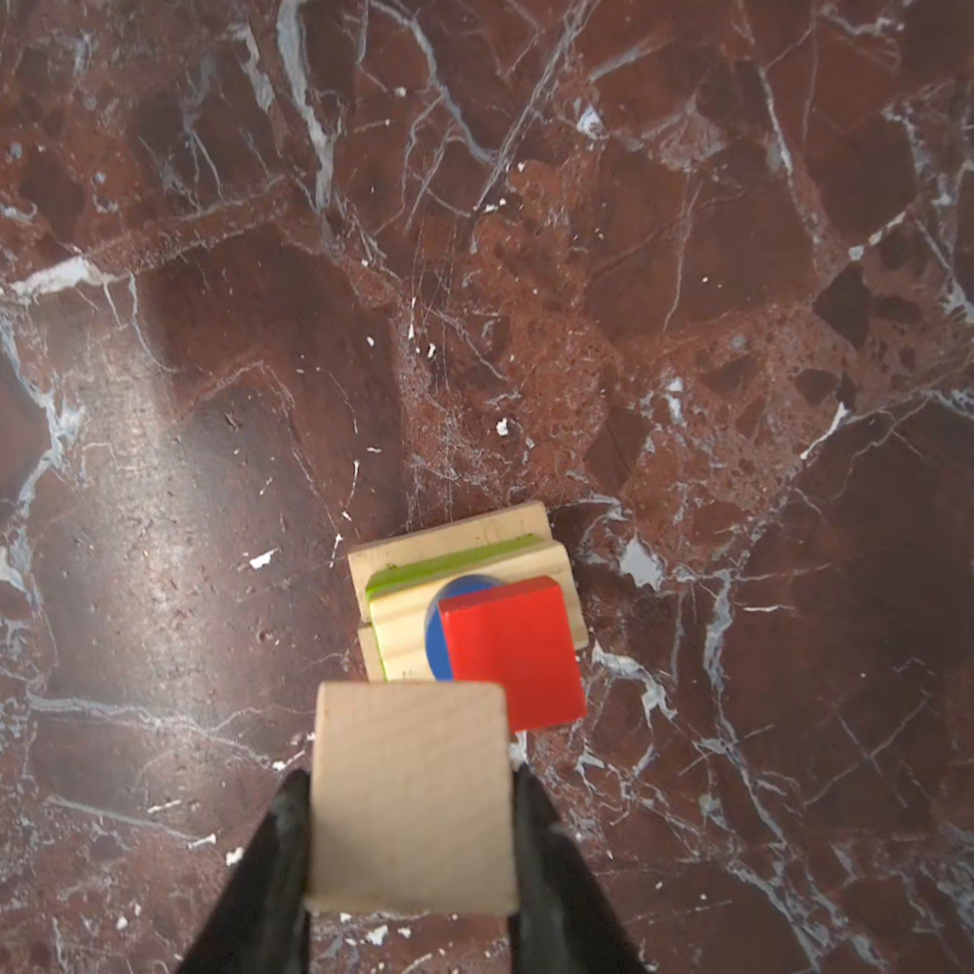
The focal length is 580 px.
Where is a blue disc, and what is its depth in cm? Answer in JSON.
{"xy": [432, 642], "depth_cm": 15.3}
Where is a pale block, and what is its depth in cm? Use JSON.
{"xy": [409, 766], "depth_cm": 8.6}
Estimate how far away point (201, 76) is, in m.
0.24
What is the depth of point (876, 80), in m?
0.24
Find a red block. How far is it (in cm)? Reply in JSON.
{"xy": [506, 627], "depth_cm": 13.7}
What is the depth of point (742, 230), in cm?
23.8
